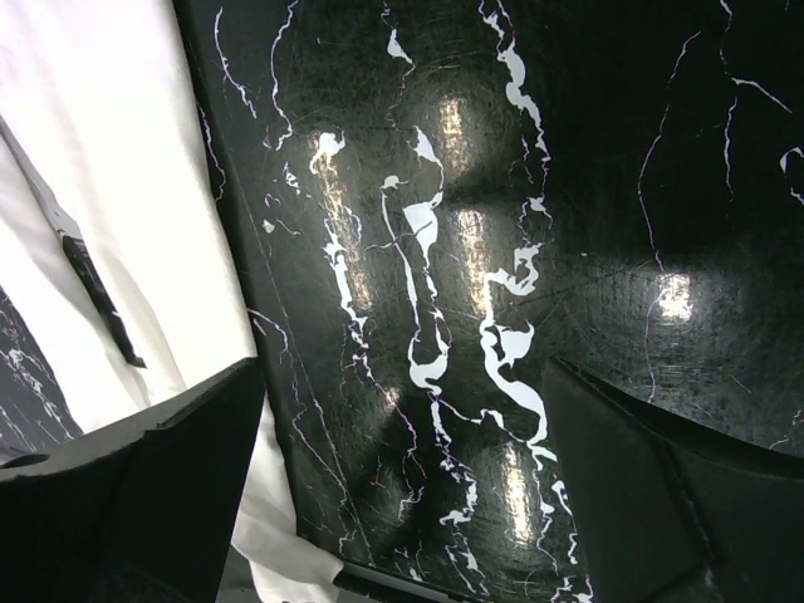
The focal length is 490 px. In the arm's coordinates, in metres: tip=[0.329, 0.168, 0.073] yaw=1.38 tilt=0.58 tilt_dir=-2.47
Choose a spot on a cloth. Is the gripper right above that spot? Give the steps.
Cloth: pixel (102, 151)
Where the gripper would land: (472, 285)
Error right in the picture ≈ -0.194 m
Error up in the picture ≈ 0.040 m
Picture right, in the arm's axes = (cos(yaw), sin(yaw)) = (cos(1.38), sin(1.38)) = (0.190, 0.982)
Picture up, in the arm's axes = (-sin(yaw), cos(yaw)) = (-0.982, 0.190)
Move = error right × picture right + error up × picture up = -0.194 × (0.190, 0.982) + 0.040 × (-0.982, 0.190) = (-0.076, -0.183) m
New position = tip + move = (0.329, 0.168) + (-0.076, -0.183) = (0.253, -0.015) m
Distance to move = √((-0.076)² + (-0.183)²) = 0.198 m
Lined up (within 0.02 m)? 0.198 ≥ 0.02, so no
